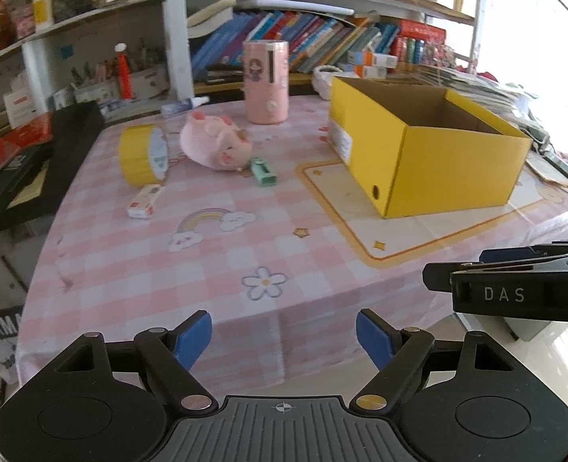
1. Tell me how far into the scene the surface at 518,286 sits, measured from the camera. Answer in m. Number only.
0.111
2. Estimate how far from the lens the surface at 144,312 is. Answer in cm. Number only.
24.1
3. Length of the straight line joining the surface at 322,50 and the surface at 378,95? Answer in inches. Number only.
16.7
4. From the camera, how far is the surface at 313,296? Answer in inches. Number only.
10.2
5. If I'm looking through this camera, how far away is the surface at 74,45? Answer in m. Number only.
0.642
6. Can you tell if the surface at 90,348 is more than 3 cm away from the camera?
Yes.
